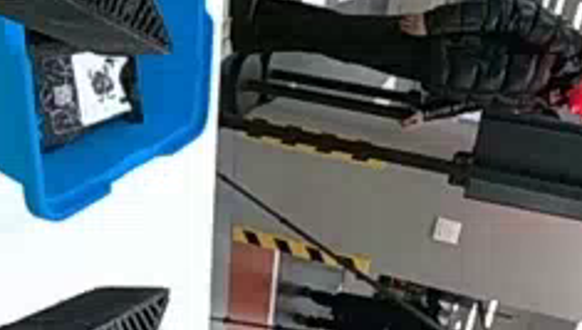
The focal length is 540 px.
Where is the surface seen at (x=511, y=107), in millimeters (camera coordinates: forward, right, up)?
(2343, 1003, 260)

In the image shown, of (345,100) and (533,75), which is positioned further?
(345,100)

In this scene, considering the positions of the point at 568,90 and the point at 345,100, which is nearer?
the point at 568,90

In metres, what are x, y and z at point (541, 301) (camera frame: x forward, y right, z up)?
(2.620, 1.288, -0.704)

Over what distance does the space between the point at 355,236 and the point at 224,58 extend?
1.148m

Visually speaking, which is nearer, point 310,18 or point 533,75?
point 533,75

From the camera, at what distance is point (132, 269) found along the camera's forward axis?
647mm

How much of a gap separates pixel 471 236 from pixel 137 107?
7.907ft

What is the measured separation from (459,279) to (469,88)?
104.4 cm

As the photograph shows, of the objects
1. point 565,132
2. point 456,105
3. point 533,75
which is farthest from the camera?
point 456,105

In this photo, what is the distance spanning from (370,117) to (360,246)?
0.719 meters

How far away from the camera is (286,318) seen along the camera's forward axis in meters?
4.511

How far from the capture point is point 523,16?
213.2 cm

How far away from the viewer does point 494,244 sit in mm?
2609

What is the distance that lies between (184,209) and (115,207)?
16.3 centimetres

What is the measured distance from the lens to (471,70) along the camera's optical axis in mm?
2249

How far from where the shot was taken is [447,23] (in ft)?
7.163

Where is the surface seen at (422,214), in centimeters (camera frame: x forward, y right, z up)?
(269.3, 67.6, -25.5)

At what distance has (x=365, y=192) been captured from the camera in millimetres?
2761

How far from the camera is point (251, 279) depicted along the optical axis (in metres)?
3.615

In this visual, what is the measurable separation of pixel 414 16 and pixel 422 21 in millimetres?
45

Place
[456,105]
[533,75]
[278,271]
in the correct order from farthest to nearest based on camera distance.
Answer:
[278,271], [456,105], [533,75]

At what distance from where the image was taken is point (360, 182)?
275.2cm
